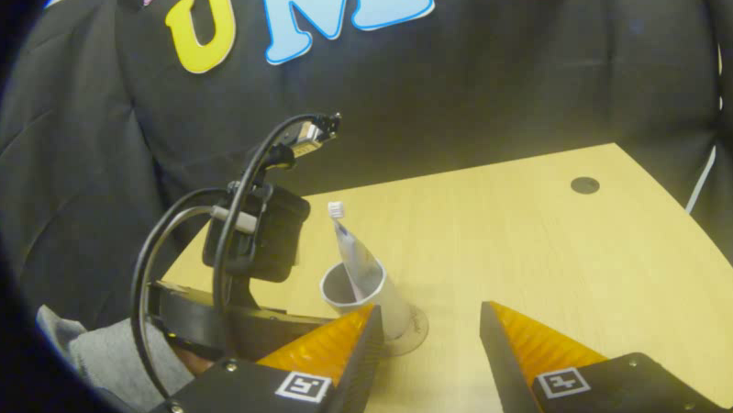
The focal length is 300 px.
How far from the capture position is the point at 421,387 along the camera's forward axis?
0.273 meters

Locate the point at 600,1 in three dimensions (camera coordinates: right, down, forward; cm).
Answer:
(39.6, -42.3, 27.2)

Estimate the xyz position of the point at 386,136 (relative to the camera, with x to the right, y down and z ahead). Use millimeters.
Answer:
(39, -165, 599)

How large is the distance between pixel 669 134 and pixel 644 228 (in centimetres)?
34.6

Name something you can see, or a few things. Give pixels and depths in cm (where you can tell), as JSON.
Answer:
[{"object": "round coaster", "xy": [413, 330], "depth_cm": 34.3}, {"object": "cup", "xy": [364, 293]}]

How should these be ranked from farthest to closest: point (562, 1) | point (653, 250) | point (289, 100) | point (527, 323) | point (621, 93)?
point (289, 100)
point (621, 93)
point (562, 1)
point (653, 250)
point (527, 323)

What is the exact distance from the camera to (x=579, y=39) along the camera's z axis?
345mm

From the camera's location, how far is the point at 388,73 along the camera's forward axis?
1.648ft

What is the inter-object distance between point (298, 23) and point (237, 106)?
0.972 ft

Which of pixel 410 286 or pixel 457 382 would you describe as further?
pixel 410 286

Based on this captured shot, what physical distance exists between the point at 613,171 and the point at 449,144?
0.346 metres

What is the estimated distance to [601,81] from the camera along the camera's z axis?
38.1 cm

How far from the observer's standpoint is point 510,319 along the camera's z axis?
121mm

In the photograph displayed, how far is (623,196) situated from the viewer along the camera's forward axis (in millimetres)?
356

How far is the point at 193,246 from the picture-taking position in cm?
74.1

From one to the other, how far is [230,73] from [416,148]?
0.514 meters

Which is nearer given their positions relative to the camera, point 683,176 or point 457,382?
point 457,382

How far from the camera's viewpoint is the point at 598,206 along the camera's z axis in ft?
1.215
